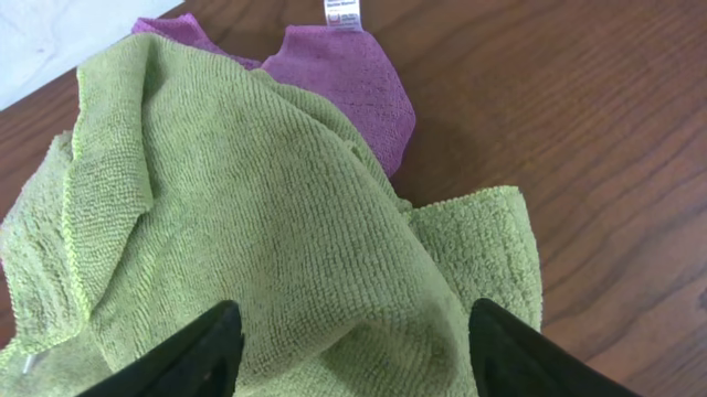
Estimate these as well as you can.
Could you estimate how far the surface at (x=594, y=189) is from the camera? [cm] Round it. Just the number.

20

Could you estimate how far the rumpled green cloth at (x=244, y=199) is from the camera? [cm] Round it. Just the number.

13

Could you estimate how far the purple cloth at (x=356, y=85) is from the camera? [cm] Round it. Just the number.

20

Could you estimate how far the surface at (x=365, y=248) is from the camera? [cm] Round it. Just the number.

11

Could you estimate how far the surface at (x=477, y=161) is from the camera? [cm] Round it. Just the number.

21

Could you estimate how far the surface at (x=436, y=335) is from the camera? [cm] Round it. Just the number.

10

